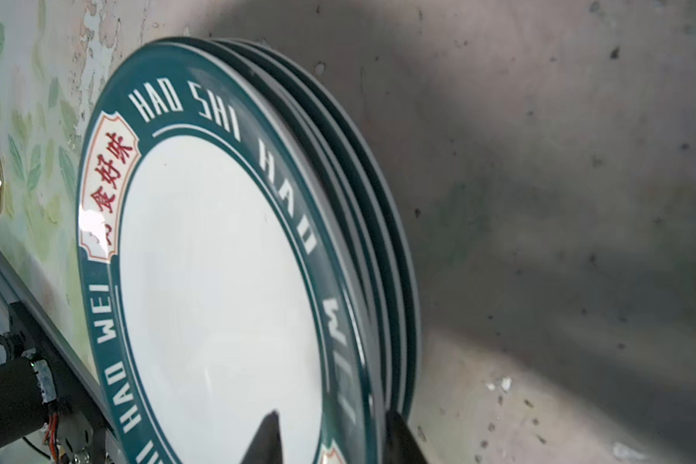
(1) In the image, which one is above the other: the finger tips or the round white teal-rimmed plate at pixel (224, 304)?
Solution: the round white teal-rimmed plate at pixel (224, 304)
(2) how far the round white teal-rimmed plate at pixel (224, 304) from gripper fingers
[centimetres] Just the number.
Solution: 7.7
